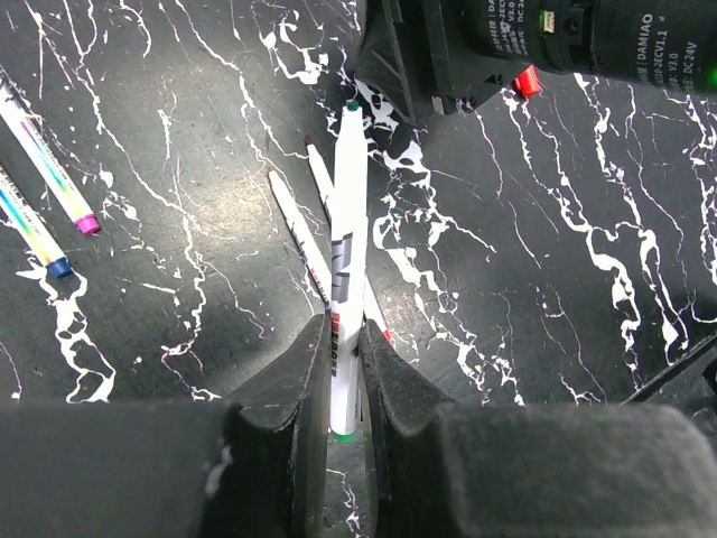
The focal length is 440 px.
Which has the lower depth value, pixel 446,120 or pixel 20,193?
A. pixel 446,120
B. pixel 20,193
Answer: B.
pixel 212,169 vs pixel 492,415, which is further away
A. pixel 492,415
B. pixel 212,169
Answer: B.
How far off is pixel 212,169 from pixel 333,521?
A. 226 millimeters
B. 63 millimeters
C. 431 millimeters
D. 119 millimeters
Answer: A.
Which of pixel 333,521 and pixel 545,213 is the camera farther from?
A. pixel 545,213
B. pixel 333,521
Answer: A.
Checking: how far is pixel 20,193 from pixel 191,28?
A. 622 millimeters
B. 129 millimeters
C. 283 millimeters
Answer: B.
